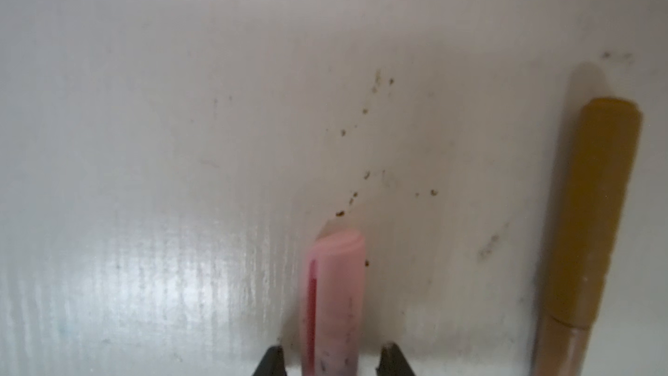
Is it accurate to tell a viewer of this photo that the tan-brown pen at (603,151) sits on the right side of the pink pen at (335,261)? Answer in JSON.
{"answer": "yes"}

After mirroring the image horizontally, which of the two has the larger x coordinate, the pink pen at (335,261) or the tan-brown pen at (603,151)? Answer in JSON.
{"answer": "the pink pen"}

